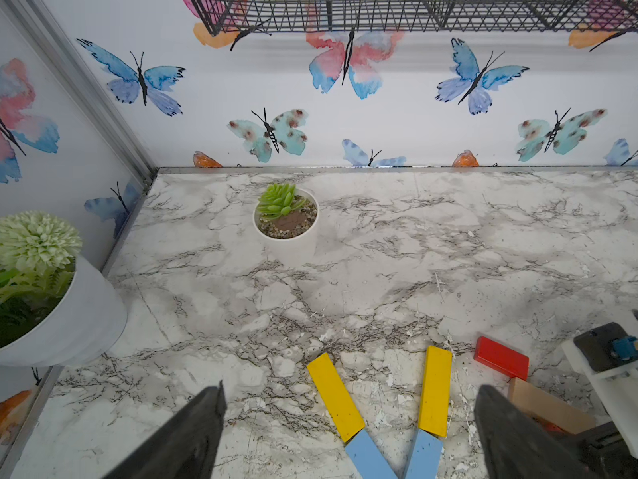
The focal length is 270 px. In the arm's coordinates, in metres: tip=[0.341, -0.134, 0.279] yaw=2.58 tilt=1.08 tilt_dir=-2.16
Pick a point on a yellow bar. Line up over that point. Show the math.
Yellow bar: at (346, 416)
Going straight down, the gripper lands at: (333, 431)
Error right in the picture ≈ 0.014 m
Error up in the picture ≈ 0.013 m
Picture right, in the arm's axes = (cos(yaw), sin(yaw)) = (cos(2.58), sin(2.58)) = (-0.846, 0.533)
Picture up, in the arm's axes = (-sin(yaw), cos(yaw)) = (-0.533, -0.846)
Move = error right * picture right + error up * picture up = 0.014 * (-0.846, 0.533) + 0.013 * (-0.533, -0.846) = (-0.019, -0.004) m
New position = tip + move = (0.341, -0.134) + (-0.019, -0.004) = (0.322, -0.138) m
Distance to move = sqrt((-0.019)^2 + (-0.004)^2) = 0.019 m
Lined up already (within 0.02 m)? 0.019 < 0.02, so yes
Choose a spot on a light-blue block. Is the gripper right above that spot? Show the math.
Light-blue block: at (428, 446)
Going straight down, the gripper lands at: (333, 431)
Error right in the picture ≈ 0.105 m
Error up in the picture ≈ -0.014 m
Picture right, in the arm's axes = (cos(yaw), sin(yaw)) = (cos(2.58), sin(2.58)) = (-0.846, 0.533)
Picture up, in the arm's axes = (-sin(yaw), cos(yaw)) = (-0.533, -0.846)
Move = error right * picture right + error up * picture up = 0.105 * (-0.846, 0.533) + (-0.014) * (-0.533, -0.846) = (-0.081, 0.068) m
New position = tip + move = (0.341, -0.134) + (-0.081, 0.068) = (0.260, -0.066) m
Distance to move = sqrt((-0.081)^2 + 0.068^2) = 0.106 m
Lined up (within 0.02 m)? 0.106 >= 0.02, so no
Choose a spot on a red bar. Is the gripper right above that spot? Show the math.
Red bar: at (497, 356)
Going straight down, the gripper lands at: (333, 431)
Error right in the picture ≈ 0.210 m
Error up in the picture ≈ 0.074 m
Picture right, in the arm's axes = (cos(yaw), sin(yaw)) = (cos(2.58), sin(2.58)) = (-0.846, 0.533)
Picture up, in the arm's axes = (-sin(yaw), cos(yaw)) = (-0.533, -0.846)
Move = error right * picture right + error up * picture up = 0.210 * (-0.846, 0.533) + 0.074 * (-0.533, -0.846) = (-0.217, 0.049) m
New position = tip + move = (0.341, -0.134) + (-0.217, 0.049) = (0.124, -0.085) m
Distance to move = sqrt((-0.217)^2 + 0.049^2) = 0.222 m
Lined up (within 0.02 m)? 0.222 >= 0.02, so no
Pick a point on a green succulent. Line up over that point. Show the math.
Green succulent: at (277, 203)
Going straight down, the gripper lands at: (333, 431)
Error right in the picture ≈ -0.080 m
Error up in the picture ≈ 0.230 m
Picture right, in the arm's axes = (cos(yaw), sin(yaw)) = (cos(2.58), sin(2.58)) = (-0.846, 0.533)
Picture up, in the arm's axes = (-sin(yaw), cos(yaw)) = (-0.533, -0.846)
Move = error right * picture right + error up * picture up = -0.080 * (-0.846, 0.533) + 0.230 * (-0.533, -0.846) = (-0.055, -0.237) m
New position = tip + move = (0.341, -0.134) + (-0.055, -0.237) = (0.286, -0.371) m
Distance to move = sqrt((-0.055)^2 + (-0.237)^2) = 0.243 m
Lined up already (within 0.02 m)? 0.243 >= 0.02, so no
